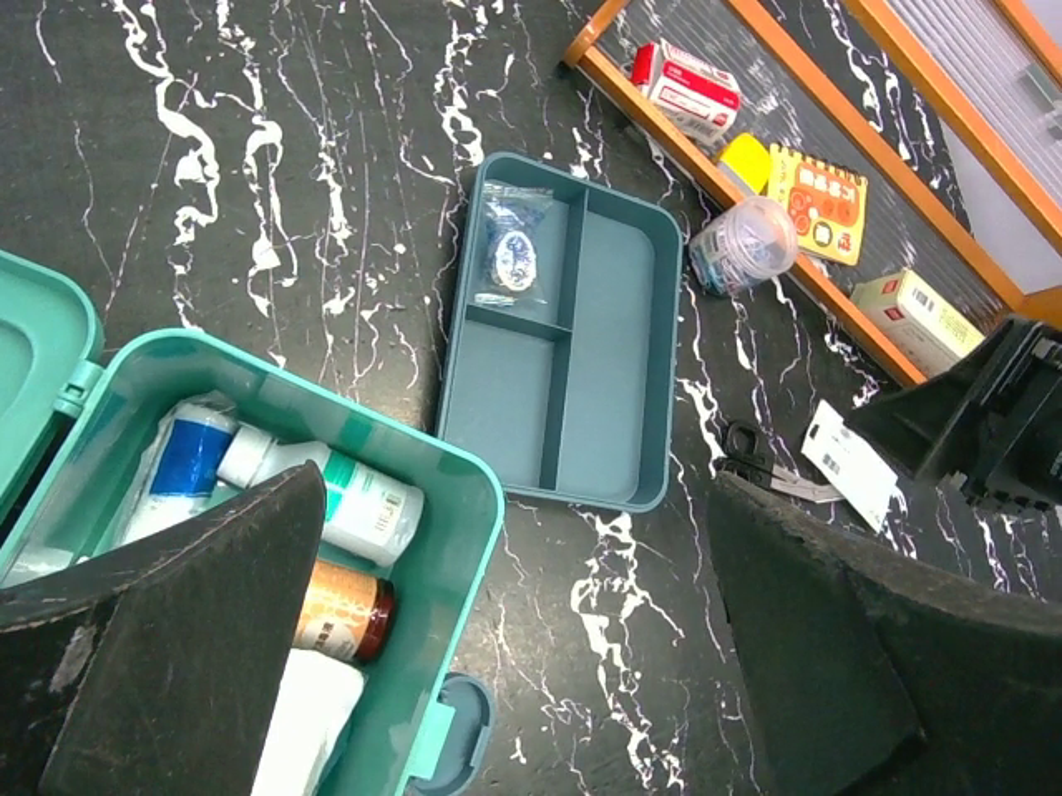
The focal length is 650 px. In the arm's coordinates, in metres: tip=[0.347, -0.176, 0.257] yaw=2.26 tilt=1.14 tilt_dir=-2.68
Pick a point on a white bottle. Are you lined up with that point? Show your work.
White bottle: at (374, 509)
Going straight down, the gripper lands at: (350, 516)
Gap right in the picture ~ 0.012 m
Gap up in the picture ~ 0.003 m
Picture right, in the arm's axes = (cos(yaw), sin(yaw)) = (cos(2.26), sin(2.26)) = (-0.636, 0.772)
Picture up, in the arm's axes = (-sin(yaw), cos(yaw)) = (-0.772, -0.636)
Move = gap right * picture right + gap up * picture up = 0.012 * (-0.636, 0.772) + 0.003 * (-0.772, -0.636) = (-0.010, 0.007) m
Target = tip + move = (0.347, -0.176) + (-0.010, 0.007) = (0.337, -0.169) m
Distance to move = sqrt((-0.010)**2 + 0.007**2) = 0.012 m
Lined up (within 0.02 m)? 0.012 < 0.02, so yes
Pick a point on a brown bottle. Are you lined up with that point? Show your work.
Brown bottle: at (349, 606)
Going straight down, the gripper lands at: (350, 516)
Gap right in the picture ~ 0.002 m
Gap up in the picture ~ -0.043 m
Picture right, in the arm's axes = (cos(yaw), sin(yaw)) = (cos(2.26), sin(2.26)) = (-0.636, 0.772)
Picture up, in the arm's axes = (-sin(yaw), cos(yaw)) = (-0.772, -0.636)
Move = gap right * picture right + gap up * picture up = 0.002 * (-0.636, 0.772) + (-0.043) * (-0.772, -0.636) = (0.032, 0.029) m
Target = tip + move = (0.347, -0.176) + (0.032, 0.029) = (0.379, -0.147) m
Distance to move = sqrt(0.032**2 + 0.029**2) = 0.043 m
Lined up (within 0.02 m)? 0.043 >= 0.02, so no
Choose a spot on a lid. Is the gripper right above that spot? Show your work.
Lid: at (50, 324)
Going straight down, the gripper lands at: (350, 516)
Gap right in the picture ~ -0.123 m
Gap up in the picture ~ 0.063 m
Picture right, in the arm's axes = (cos(yaw), sin(yaw)) = (cos(2.26), sin(2.26)) = (-0.636, 0.772)
Picture up, in the arm's axes = (-sin(yaw), cos(yaw)) = (-0.772, -0.636)
Move = gap right * picture right + gap up * picture up = -0.123 * (-0.636, 0.772) + 0.063 * (-0.772, -0.636) = (0.030, -0.135) m
Target = tip + move = (0.347, -0.176) + (0.030, -0.135) = (0.377, -0.311) m
Distance to move = sqrt(0.030**2 + (-0.135)**2) = 0.138 m
Lined up (within 0.02 m)? 0.138 >= 0.02, so no
